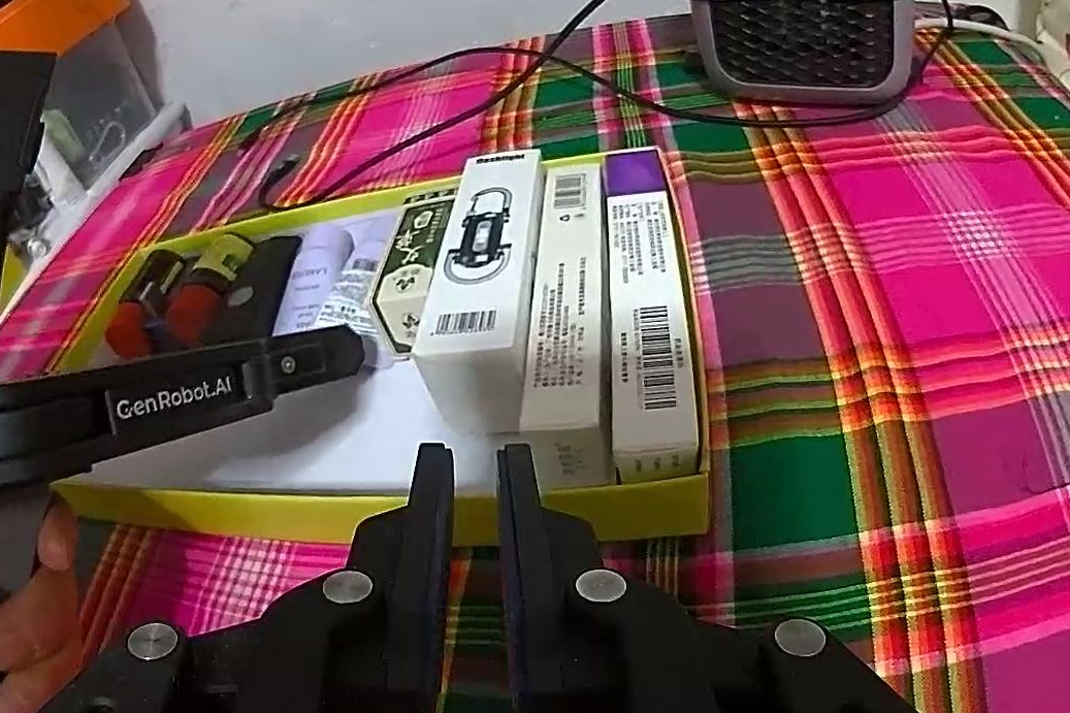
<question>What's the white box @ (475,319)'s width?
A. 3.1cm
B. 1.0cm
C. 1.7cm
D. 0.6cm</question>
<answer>A.</answer>
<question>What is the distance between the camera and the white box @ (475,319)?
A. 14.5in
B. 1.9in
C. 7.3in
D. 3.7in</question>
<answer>C.</answer>
